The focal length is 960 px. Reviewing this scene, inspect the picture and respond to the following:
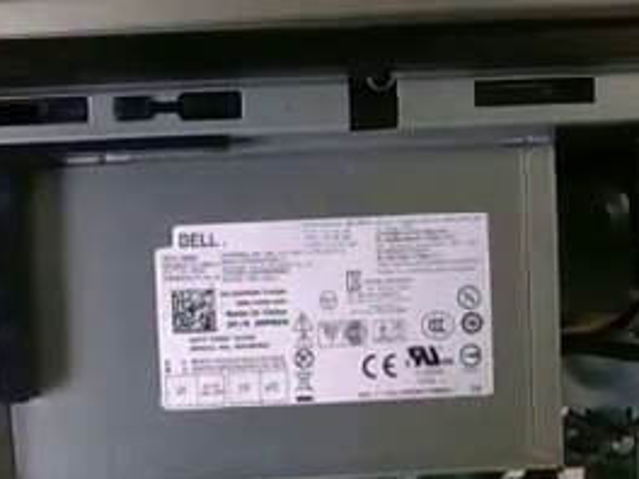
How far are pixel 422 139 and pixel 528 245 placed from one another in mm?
35

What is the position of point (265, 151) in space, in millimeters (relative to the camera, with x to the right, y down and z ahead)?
(-13, -20, 225)

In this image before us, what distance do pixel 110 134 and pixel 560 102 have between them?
0.100 m

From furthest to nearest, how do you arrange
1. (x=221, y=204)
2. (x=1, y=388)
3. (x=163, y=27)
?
(x=163, y=27) > (x=221, y=204) > (x=1, y=388)

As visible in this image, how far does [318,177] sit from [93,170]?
0.170 ft

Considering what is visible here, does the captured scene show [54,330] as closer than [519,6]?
Yes

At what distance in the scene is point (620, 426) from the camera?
391mm

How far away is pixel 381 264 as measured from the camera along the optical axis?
9.02 inches

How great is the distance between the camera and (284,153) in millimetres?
227

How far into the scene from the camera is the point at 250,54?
0.217 meters

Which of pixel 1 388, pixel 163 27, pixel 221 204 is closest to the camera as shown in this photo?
pixel 1 388

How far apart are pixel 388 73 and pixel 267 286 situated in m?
0.054

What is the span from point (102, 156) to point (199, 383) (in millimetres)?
57

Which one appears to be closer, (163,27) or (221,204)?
(221,204)

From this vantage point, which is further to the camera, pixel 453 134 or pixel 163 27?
pixel 163 27

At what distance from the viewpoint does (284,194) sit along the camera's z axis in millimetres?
226

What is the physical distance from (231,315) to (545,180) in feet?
0.261

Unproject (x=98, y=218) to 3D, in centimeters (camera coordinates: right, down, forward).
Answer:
(-5.1, -0.5, 21.8)

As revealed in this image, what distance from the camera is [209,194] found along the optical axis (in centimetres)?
22.3

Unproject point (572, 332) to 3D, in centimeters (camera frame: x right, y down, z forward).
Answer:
(9.6, 3.7, 39.0)

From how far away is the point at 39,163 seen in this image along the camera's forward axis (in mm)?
214

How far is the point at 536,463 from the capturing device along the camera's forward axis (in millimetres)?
232

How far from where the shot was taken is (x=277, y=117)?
218mm
